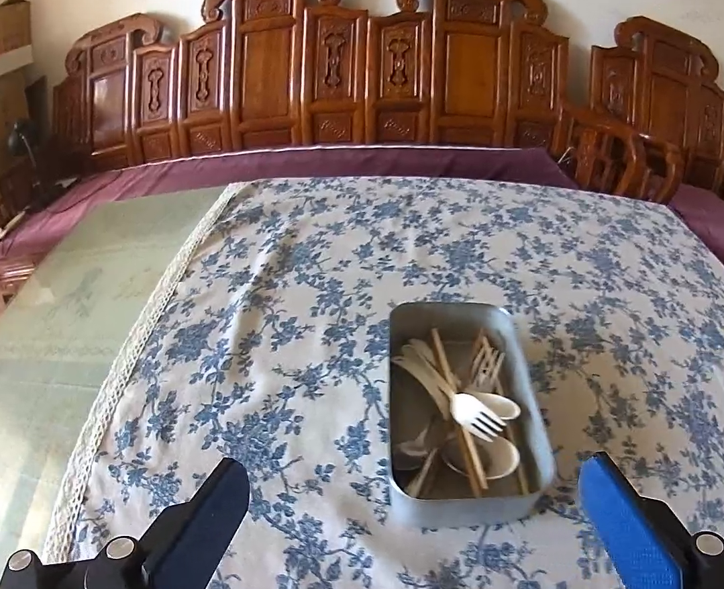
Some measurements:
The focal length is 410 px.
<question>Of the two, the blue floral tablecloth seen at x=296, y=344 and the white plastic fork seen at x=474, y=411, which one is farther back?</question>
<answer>the blue floral tablecloth</answer>
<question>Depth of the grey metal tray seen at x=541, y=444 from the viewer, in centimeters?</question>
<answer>28.4 centimeters</answer>
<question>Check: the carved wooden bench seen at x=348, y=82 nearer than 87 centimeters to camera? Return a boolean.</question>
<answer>false</answer>
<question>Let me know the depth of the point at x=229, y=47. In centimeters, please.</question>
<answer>126.6 centimeters</answer>
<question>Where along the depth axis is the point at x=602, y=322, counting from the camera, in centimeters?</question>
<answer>45.9 centimeters</answer>
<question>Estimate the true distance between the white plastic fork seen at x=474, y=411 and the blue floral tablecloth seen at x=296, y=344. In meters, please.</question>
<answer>0.213 meters</answer>
